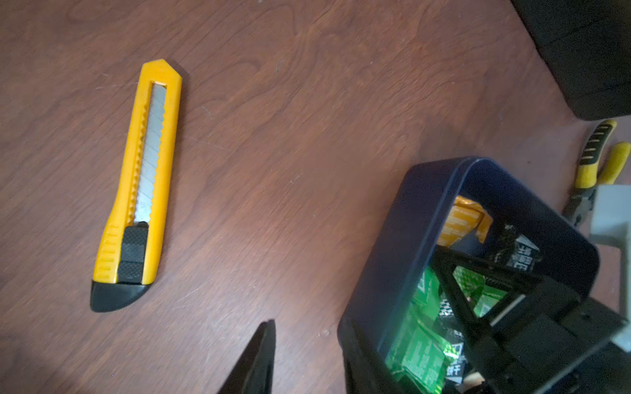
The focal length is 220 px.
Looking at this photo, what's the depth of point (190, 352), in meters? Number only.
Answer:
0.171
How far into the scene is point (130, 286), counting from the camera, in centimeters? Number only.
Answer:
14.5
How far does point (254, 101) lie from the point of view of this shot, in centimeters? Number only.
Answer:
17.2
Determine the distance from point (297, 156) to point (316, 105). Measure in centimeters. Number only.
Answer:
4.4
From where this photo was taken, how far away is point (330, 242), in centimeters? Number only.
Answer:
19.4
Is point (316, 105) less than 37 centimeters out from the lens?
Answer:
yes
